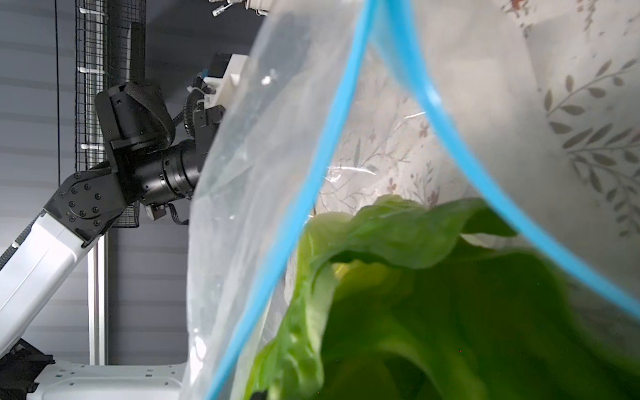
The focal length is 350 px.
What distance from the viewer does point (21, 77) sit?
535mm

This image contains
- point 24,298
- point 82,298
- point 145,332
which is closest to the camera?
point 24,298

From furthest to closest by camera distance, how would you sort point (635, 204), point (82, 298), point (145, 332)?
point (145, 332) > point (82, 298) > point (635, 204)

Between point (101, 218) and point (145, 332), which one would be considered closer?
point (101, 218)

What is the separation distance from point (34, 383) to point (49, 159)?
14.96 inches

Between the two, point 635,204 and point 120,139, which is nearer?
point 635,204

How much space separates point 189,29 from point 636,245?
66.8 cm

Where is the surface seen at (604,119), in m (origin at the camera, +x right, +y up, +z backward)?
(0.100, 0.026, -0.139)

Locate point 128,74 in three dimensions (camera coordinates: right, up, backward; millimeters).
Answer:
(-275, 166, -470)

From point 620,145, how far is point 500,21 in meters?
0.086

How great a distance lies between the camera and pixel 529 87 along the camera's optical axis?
0.165 m

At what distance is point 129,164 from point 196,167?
0.079 meters

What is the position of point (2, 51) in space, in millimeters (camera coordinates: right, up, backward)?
(-527, 230, -520)

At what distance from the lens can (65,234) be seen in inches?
12.91

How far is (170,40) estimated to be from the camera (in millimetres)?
609

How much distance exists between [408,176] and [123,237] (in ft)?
1.966

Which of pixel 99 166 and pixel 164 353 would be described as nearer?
pixel 99 166

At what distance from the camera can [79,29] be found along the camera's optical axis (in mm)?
536

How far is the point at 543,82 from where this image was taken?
0.163 meters

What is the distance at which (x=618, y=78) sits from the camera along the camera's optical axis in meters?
0.136

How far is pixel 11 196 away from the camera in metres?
0.557

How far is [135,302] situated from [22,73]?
1.439 ft

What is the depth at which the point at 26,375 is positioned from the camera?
347 millimetres
